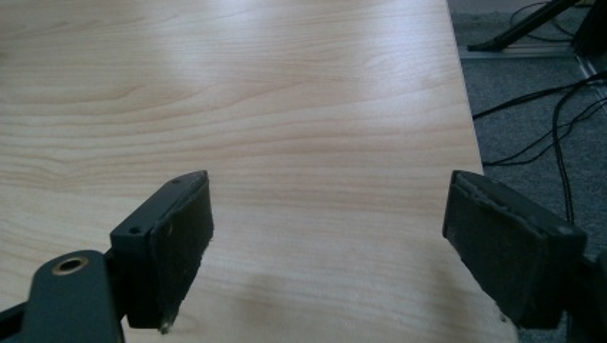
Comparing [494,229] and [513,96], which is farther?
[513,96]

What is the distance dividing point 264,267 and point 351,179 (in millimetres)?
52

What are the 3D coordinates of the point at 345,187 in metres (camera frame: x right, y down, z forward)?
(0.018, 0.007, 0.134)

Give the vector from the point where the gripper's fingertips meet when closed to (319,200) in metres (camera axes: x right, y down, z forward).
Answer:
(-0.002, 0.006, 0.019)

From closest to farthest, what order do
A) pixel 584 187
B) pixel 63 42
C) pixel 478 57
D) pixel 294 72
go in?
pixel 294 72, pixel 63 42, pixel 584 187, pixel 478 57

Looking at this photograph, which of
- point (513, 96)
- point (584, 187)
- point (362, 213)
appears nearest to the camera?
point (362, 213)

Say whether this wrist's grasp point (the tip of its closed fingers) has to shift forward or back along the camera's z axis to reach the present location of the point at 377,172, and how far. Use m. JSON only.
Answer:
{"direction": "forward", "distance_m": 0.024}

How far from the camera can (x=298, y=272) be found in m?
0.115

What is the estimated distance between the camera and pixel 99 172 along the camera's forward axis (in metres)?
0.162

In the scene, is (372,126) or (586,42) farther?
(586,42)

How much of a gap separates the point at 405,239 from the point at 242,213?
2.64 inches

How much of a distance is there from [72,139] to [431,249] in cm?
20.1

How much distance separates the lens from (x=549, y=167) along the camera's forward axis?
840 mm

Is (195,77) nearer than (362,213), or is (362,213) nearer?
(362,213)

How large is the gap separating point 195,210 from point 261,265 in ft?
0.149

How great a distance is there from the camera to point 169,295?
0.225 ft

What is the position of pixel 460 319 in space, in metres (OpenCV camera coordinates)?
(0.050, 0.047, 0.098)

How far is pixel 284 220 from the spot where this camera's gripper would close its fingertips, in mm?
27

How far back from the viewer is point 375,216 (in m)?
0.124

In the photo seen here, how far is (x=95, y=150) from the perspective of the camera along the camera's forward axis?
0.567ft

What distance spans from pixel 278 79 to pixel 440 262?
0.439ft

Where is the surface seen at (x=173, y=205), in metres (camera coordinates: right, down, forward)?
(-0.031, 0.008, 0.074)

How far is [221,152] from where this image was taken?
0.518 feet

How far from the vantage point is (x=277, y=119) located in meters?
0.166

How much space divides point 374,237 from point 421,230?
18mm

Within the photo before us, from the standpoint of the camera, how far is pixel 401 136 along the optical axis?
146 millimetres

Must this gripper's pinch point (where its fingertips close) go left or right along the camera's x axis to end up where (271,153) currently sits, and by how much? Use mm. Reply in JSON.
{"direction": "left", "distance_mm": 24}
